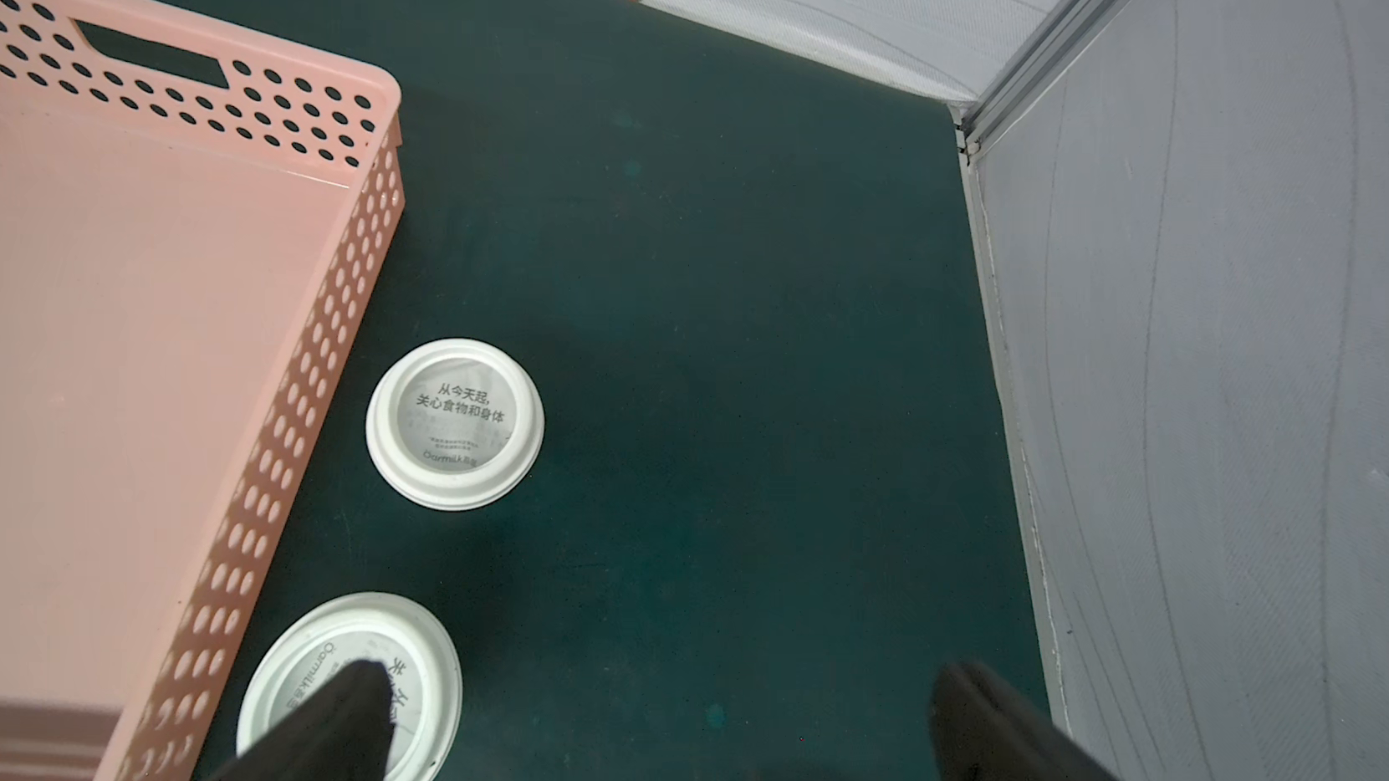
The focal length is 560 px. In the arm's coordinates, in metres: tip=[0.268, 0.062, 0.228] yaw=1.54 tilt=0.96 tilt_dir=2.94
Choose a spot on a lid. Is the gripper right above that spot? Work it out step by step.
Lid: pixel (454, 427)
Where the gripper would land: (551, 689)
Gap right in the picture ~ -0.059 m
Gap up in the picture ~ 0.096 m
Picture right, in the arm's axes = (cos(yaw), sin(yaw)) = (cos(1.54), sin(1.54)) = (0.031, 1.000)
Picture up, in the arm's axes = (-sin(yaw), cos(yaw)) = (-1.000, 0.031)
Move = gap right * picture right + gap up * picture up = -0.059 * (0.031, 1.000) + 0.096 * (-1.000, 0.031) = (-0.098, -0.056) m
New position = tip + move = (0.268, 0.062) + (-0.098, -0.056) = (0.170, 0.006) m
Length of the move = sqrt((-0.098)**2 + (-0.056)**2) = 0.113 m
Lined up (within 0.02 m)? 0.113 >= 0.02, so no
